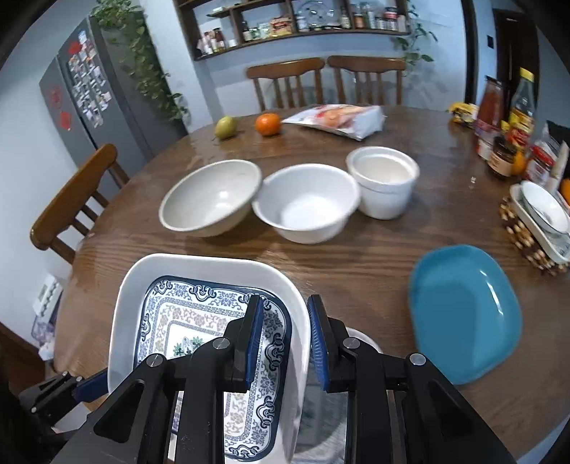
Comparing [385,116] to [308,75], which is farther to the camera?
[308,75]

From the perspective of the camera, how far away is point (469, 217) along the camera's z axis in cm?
23.2

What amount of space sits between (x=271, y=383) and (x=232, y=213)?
0.169m

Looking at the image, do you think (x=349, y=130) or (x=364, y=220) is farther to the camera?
(x=349, y=130)

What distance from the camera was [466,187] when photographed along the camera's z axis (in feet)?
0.890

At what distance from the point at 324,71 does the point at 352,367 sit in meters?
1.448

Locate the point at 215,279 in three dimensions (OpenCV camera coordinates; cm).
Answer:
(-4.7, 3.2, 14.3)

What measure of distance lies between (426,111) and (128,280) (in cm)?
78.6

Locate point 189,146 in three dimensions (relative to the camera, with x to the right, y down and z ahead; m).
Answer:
(-0.286, -0.260, 0.591)

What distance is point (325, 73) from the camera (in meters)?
1.081

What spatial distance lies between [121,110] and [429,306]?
145.7 centimetres

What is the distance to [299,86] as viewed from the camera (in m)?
1.070

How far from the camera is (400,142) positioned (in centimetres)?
38.7

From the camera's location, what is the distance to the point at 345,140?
417mm

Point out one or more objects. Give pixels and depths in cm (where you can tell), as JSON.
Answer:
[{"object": "fridge", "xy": [91, 94]}, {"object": "round wooden table", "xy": [411, 257], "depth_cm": 21.5}]

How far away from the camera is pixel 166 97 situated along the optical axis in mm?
1111

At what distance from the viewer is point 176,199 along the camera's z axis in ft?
0.963

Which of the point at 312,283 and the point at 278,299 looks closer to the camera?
the point at 278,299
